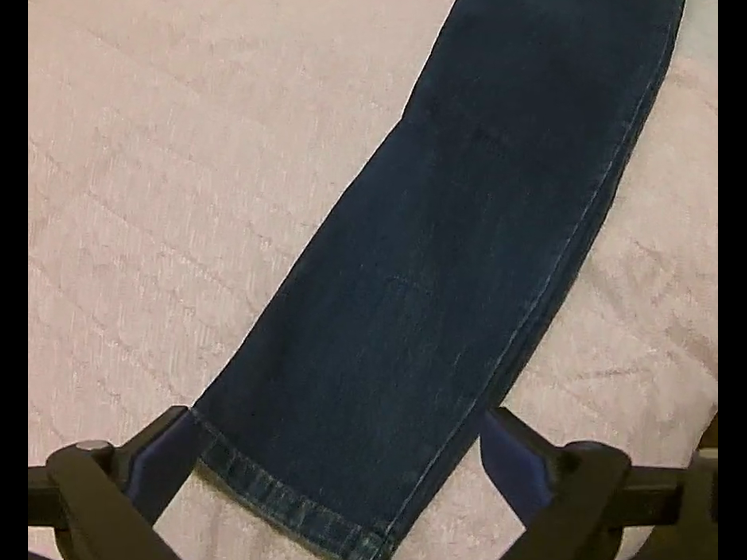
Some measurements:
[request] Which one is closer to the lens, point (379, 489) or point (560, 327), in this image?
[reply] point (379, 489)
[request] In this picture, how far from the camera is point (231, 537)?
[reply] 11.0 inches
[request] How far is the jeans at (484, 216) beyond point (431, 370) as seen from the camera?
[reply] 2.4 inches
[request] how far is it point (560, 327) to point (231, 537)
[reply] 9.0 inches
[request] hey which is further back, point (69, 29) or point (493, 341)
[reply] point (69, 29)
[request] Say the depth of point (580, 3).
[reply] 20.7 inches
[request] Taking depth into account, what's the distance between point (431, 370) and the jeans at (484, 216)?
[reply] 4.6 inches
